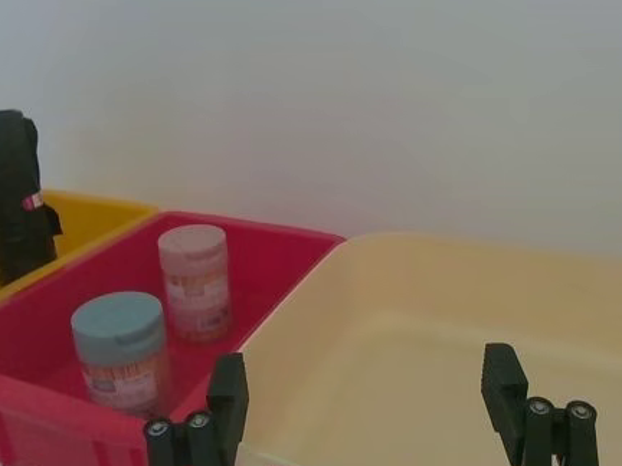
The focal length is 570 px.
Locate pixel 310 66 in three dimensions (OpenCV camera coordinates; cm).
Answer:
(0.0, -13.8, 47.5)

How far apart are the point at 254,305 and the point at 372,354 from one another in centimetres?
11.2

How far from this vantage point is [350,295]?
429 millimetres

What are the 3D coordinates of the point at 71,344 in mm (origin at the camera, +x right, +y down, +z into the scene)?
(-170, 80, 410)

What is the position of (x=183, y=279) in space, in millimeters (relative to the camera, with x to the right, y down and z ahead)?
(-89, 33, 405)

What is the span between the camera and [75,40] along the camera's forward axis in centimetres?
55.1

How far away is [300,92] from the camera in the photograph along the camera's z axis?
1.598ft

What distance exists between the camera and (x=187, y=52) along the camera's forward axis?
0.512 m

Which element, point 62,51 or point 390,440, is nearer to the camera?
point 390,440

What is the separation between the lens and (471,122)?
0.441 meters

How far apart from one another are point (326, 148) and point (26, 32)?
1.061 feet

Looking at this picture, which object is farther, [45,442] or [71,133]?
[71,133]

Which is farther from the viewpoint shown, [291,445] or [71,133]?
[71,133]

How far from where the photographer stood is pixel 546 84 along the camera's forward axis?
0.406 meters

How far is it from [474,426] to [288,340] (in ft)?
0.422

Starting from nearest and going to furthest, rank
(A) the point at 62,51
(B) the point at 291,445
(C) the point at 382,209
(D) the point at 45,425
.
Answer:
(D) the point at 45,425, (B) the point at 291,445, (C) the point at 382,209, (A) the point at 62,51

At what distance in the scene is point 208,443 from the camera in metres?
0.143

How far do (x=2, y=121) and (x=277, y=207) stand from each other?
229 mm

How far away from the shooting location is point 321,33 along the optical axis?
46.1 centimetres

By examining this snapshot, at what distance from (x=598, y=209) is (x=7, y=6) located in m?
0.572

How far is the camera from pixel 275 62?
48.4cm

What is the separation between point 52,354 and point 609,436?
1.201 ft

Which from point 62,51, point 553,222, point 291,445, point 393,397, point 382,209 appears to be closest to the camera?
point 291,445
